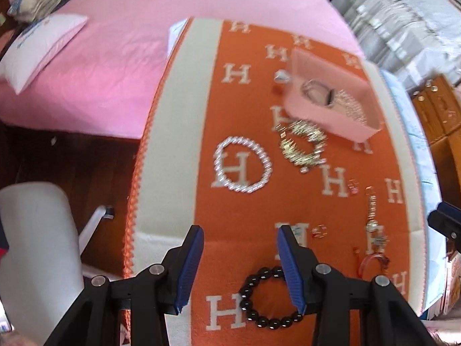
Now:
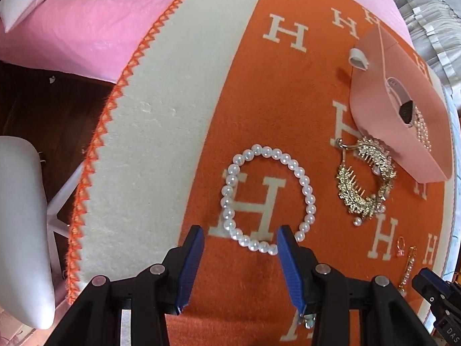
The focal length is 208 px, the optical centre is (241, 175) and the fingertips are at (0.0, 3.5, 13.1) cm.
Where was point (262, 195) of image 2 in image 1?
[237, 162]
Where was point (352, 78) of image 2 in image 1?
[283, 88]
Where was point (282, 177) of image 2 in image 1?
[246, 151]
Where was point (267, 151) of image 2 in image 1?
[234, 140]
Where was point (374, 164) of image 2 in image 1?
[307, 135]
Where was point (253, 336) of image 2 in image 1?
[255, 255]
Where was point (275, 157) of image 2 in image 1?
[239, 142]
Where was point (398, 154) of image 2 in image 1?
[324, 125]
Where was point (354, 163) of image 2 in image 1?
[293, 137]
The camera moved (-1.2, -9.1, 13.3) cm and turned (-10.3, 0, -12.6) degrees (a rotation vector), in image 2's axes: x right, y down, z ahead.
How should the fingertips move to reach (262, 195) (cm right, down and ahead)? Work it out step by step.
Same point in image 1: (237, 162)
Lens distortion: small
Without the rotation = (237, 162) rotated by (10.3, 0, 12.6) degrees = (244, 123)
Disparity in y = 123 - 195 = -72 px
Pixels from centre = 123 - 175 = -52 px
Depth = (focal length · move down - pixels from centre · move ahead) / disparity = (208 · (-9.1) - (-52) · 13.3) / (-72) = (-1892.8 - (-691.6)) / (-72) = -1201.2 / (-72) = 16.7 cm
Right of the camera = (x - centre x) · depth / focal length = (262 - 241) · 16.7 / 208 = 1.7 cm
Down from the camera = (y - centre y) · depth / focal length = (195 - 175) · 16.7 / 208 = 1.6 cm
From the fingertips = (right, down, depth) - fingertips = (1.7, 1.6, 16.7) - (0.0, 3.5, 13.1) = (1.7, -1.9, 3.6) cm
Is that point where the fingertips would close? no
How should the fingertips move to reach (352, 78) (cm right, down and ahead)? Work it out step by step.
Same point in image 1: (283, 88)
Lens distortion: too large to triangulate
Depth ≈ 20.1 cm
Right of the camera ≈ 13.3 cm
Down from the camera ≈ -11.6 cm
From the fingertips = (right, down, depth) - fingertips = (13.3, -11.6, 20.1) - (0.0, 3.5, 13.1) = (13.3, -15.1, 7.0) cm
Is that point where the fingertips would close? no
